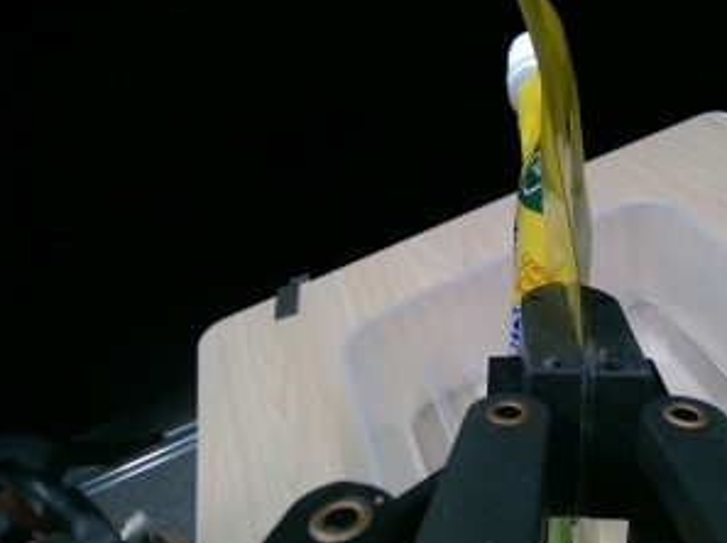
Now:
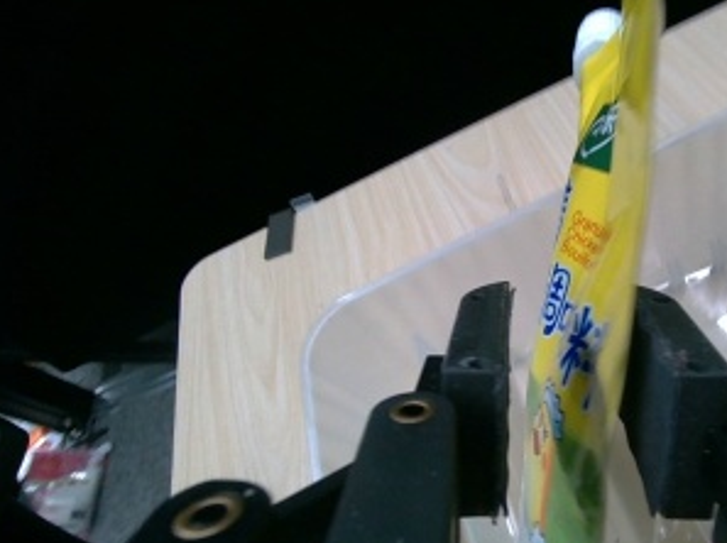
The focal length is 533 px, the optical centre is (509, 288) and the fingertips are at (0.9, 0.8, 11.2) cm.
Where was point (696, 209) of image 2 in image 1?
[598, 270]
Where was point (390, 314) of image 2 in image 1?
[398, 335]
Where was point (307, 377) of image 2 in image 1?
[344, 380]
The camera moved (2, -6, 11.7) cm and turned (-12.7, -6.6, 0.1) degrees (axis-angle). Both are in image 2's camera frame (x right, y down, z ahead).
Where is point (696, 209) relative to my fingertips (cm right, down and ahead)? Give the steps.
In image 1: (598, 270)
Lens distortion: small
With the camera's turn undone = (598, 270) rotated by (12.7, 6.6, -0.1) degrees = (667, 146)
Disparity in y = 146 - 209 = -63 px
Pixels from centre = 146 - 288 = -142 px
Depth = (focal length * move down - pixels from centre * move ahead) / disparity = (533 * (-6) - (-142) * 11.7) / (-63) = (-3198 - (-1661.4)) / (-63) = -1536.6 / (-63) = 24.4 cm
Right of the camera = (x - centre x) * depth / focal length = (696 - 509) * 24.4 / 533 = 8.6 cm
Down from the camera = (y - centre y) * depth / focal length = (209 - 288) * 24.4 / 533 = -3.6 cm
Offset = (right, down, depth) - fingertips = (8.6, -3.6, 24.4) - (0.9, 0.8, 11.2) = (7.7, -4.4, 13.2) cm
Between the fingers? no
